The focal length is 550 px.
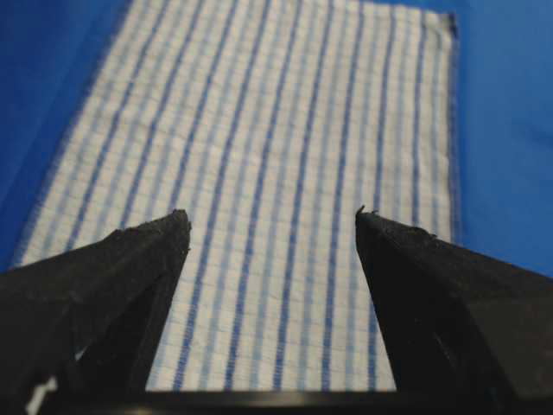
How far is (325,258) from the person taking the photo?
1.081 feet

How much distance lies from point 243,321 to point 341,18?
0.859 feet

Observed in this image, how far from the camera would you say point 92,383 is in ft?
0.40

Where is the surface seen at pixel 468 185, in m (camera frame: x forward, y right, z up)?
(0.369, 0.136, 0.012)

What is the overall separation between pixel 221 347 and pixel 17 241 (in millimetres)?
132

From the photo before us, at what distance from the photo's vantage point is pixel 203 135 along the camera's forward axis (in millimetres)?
370

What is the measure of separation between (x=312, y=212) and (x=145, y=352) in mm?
225

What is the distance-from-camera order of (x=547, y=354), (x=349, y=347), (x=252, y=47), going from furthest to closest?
1. (x=252, y=47)
2. (x=349, y=347)
3. (x=547, y=354)

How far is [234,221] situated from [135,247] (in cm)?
21.3

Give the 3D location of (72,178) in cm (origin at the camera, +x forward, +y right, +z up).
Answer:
(34.1, -12.1, 1.6)

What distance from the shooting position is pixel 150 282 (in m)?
0.13

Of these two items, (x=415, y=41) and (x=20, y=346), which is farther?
(x=415, y=41)

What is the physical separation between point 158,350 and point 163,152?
5.17 inches

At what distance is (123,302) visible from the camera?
113 mm

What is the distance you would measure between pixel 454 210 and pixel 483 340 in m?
0.28

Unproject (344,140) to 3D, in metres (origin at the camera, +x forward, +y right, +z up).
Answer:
(0.379, 0.053, 0.044)

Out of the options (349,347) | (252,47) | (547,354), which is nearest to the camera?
(547,354)

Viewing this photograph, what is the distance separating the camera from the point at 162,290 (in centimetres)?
14.3

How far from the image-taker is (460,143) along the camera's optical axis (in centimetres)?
38.6

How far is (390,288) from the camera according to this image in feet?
0.44

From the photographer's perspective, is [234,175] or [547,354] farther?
[234,175]

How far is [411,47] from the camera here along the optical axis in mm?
429
